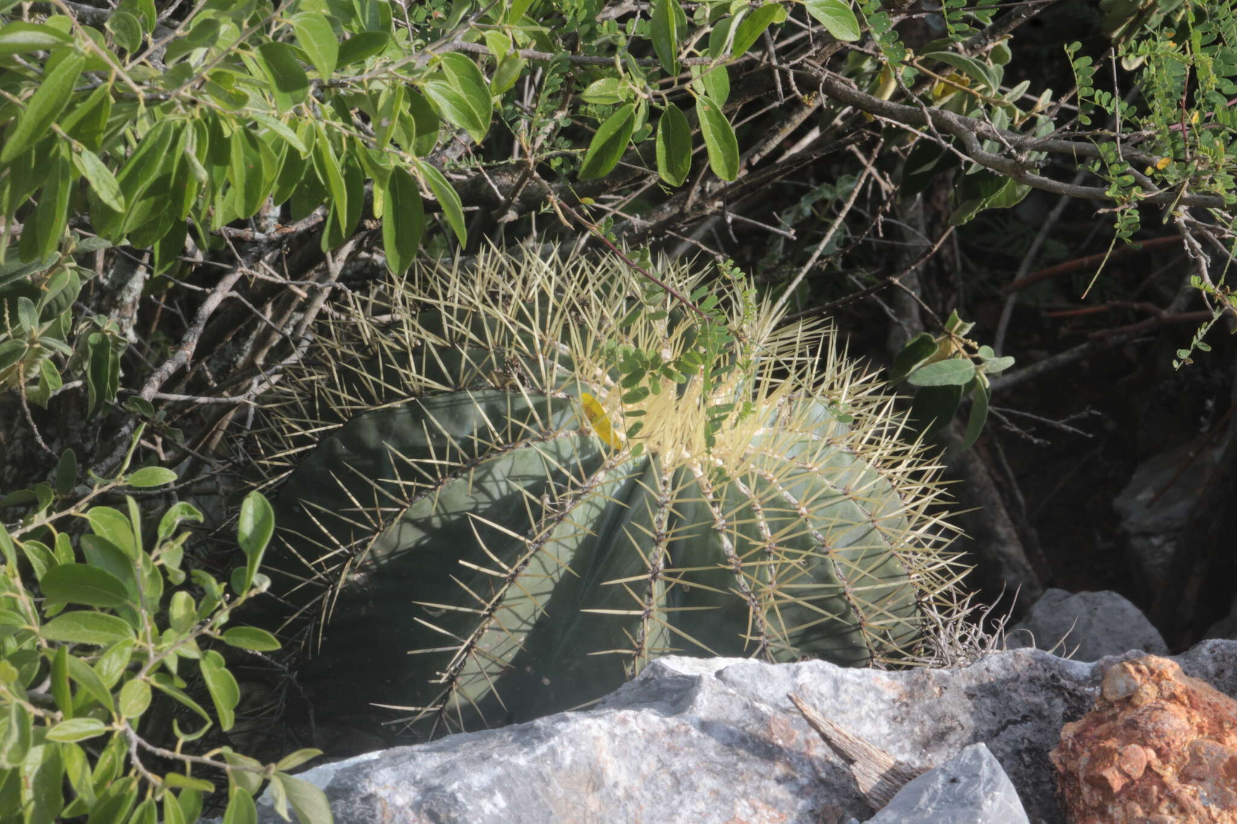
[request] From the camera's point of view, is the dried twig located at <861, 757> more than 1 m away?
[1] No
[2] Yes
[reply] 1
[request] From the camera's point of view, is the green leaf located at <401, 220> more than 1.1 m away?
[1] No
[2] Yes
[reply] 1
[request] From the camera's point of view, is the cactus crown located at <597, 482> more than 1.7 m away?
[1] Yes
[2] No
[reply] 2
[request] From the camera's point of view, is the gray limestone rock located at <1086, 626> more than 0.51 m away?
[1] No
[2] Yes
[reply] 2
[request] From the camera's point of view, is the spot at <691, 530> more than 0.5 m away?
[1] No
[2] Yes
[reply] 2
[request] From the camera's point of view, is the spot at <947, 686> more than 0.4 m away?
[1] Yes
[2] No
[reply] 1
